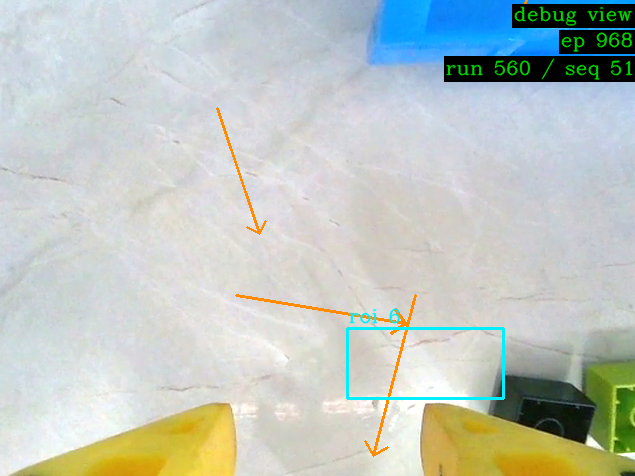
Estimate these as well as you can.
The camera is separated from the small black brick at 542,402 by 0.177 meters.
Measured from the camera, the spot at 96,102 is 0.184 meters away.
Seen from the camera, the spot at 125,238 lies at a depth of 0.192 meters.
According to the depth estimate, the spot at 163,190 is 0.189 meters from the camera.
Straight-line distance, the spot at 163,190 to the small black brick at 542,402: 0.174 meters.
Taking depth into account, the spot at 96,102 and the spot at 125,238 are 0.055 meters apart.
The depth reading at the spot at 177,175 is 0.188 meters.
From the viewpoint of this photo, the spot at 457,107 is 0.184 meters away.
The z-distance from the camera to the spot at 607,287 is 0.194 meters.
